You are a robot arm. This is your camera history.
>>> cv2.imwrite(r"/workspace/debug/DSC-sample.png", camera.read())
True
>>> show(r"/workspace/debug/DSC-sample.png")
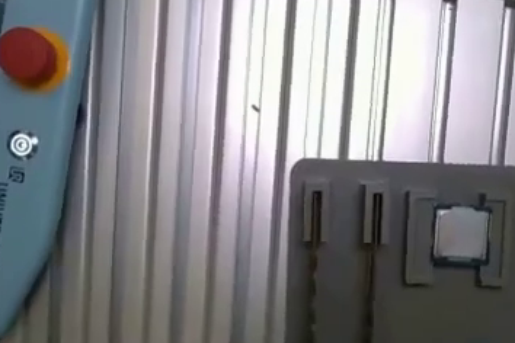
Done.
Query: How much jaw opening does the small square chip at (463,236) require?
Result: 3.4 cm
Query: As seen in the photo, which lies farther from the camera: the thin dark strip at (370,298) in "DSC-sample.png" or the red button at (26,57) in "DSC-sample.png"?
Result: The thin dark strip
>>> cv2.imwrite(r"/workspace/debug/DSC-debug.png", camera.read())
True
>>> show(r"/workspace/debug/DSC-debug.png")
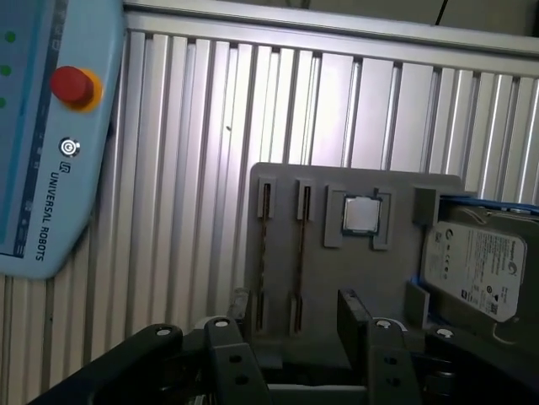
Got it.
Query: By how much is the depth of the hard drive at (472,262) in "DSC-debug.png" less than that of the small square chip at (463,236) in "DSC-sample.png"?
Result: 10.1 cm
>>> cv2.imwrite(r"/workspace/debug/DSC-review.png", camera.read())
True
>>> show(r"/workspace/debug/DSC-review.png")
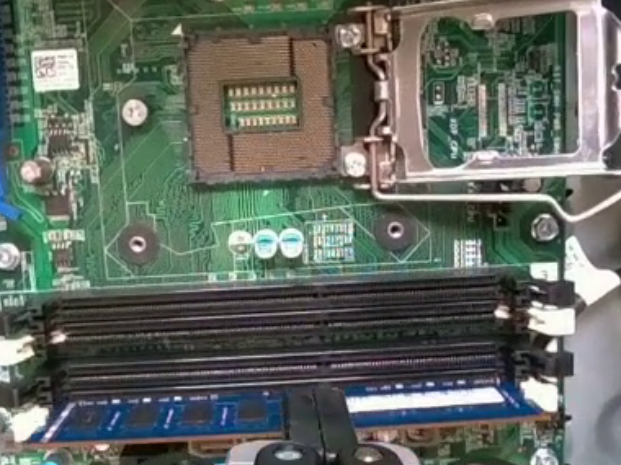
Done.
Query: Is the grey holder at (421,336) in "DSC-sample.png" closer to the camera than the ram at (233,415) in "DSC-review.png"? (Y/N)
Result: N
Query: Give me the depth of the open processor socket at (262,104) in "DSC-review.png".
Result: 18.1 cm
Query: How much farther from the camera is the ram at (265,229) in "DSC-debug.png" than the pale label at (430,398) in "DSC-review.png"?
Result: 14.1 cm
